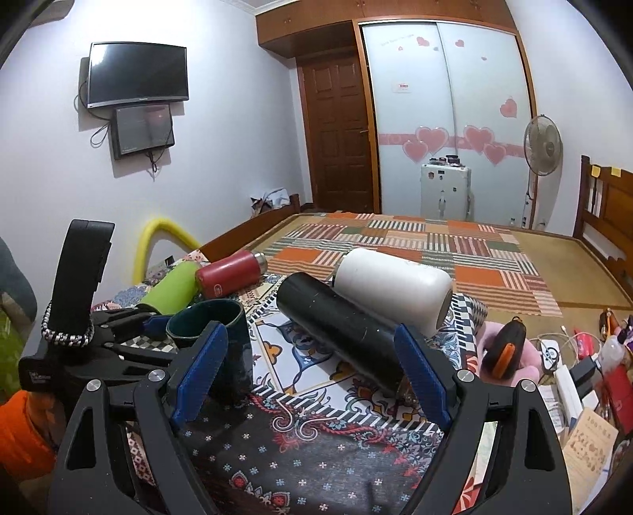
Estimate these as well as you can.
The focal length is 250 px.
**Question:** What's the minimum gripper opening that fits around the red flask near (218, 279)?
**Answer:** 2.3 inches

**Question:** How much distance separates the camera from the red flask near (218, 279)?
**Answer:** 14.7 inches

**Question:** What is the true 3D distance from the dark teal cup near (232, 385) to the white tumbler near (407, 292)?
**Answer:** 7.4 inches

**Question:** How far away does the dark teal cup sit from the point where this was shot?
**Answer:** 7.3 inches

